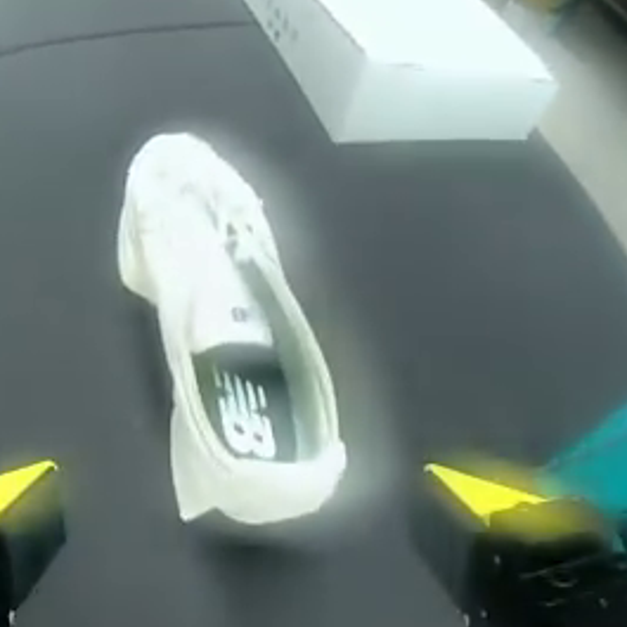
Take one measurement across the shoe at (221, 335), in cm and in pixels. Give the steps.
True size ~ 7.6 cm
Opposite edges: (164, 349), (304, 315)
Size in pixels = sqrt((304 - 164)**2 + (349 - 315)**2) = 144 px
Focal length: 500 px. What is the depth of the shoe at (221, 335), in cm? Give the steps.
Distance = focal length * true size / size in pixels = 500 * 7.6 / 144 = 26.4 cm
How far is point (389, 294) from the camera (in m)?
0.39
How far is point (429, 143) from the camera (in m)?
0.50
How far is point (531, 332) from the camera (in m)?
0.40
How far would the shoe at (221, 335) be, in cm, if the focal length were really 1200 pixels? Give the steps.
Distance = focal length * true size / size in pixels = 1200 * 7.6 / 144 = 63.3 cm
